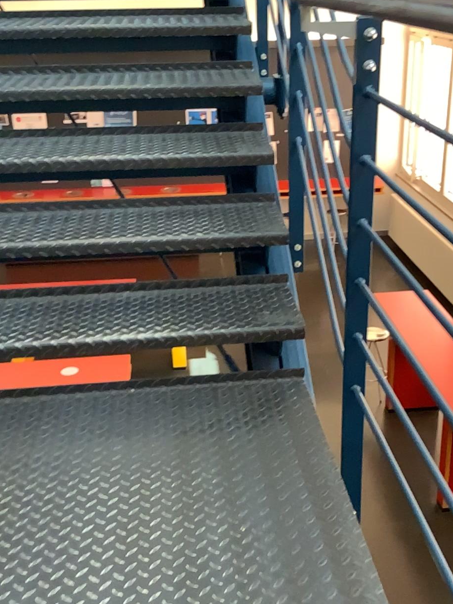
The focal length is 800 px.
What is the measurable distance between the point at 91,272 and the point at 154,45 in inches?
44.8

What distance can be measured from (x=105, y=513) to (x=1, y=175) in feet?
4.48

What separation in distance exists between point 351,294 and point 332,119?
47 centimetres

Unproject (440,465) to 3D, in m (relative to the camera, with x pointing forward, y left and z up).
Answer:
(1.27, -0.35, -0.27)

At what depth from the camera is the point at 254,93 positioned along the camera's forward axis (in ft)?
8.92

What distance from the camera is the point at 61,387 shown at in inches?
83.7

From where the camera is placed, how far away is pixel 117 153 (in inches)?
101

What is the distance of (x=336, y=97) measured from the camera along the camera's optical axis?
193cm

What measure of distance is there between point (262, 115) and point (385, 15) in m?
1.80

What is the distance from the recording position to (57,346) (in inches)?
81.4

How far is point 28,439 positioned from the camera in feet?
6.34

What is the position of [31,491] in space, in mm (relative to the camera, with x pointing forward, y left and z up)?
(1731, 419, -409)

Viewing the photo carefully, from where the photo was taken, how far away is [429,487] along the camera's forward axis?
1.32m

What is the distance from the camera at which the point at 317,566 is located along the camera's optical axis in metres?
1.47

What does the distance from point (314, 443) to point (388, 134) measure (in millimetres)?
818

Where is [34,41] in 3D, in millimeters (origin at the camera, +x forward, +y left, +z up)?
(3031, 703, 960)

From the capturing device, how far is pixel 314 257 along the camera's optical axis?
84.0 inches

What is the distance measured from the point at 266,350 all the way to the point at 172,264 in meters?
0.43
